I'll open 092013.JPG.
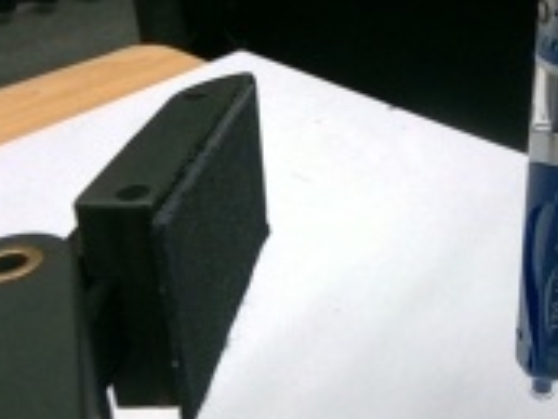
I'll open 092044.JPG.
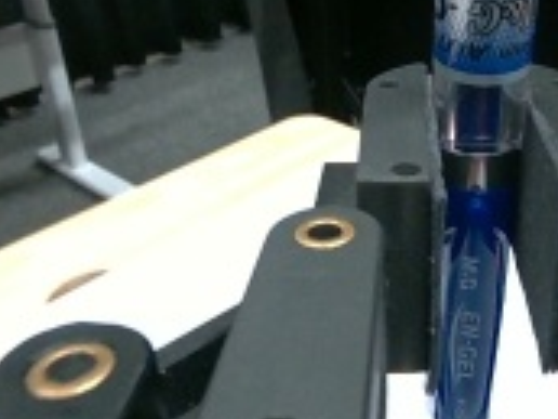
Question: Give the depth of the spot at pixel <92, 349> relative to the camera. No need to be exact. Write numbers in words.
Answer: Seven centimetres

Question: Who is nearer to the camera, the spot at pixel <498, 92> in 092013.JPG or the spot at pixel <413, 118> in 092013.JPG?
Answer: The spot at pixel <413, 118> in 092013.JPG

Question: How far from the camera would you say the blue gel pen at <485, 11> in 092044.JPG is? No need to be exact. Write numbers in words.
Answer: Seven centimetres

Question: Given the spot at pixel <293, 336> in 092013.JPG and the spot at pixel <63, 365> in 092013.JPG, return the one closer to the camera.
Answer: The spot at pixel <63, 365> in 092013.JPG

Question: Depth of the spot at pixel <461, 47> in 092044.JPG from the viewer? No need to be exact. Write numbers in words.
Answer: Seven centimetres

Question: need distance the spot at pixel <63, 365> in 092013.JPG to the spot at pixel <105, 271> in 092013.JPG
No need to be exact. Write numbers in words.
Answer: Two centimetres

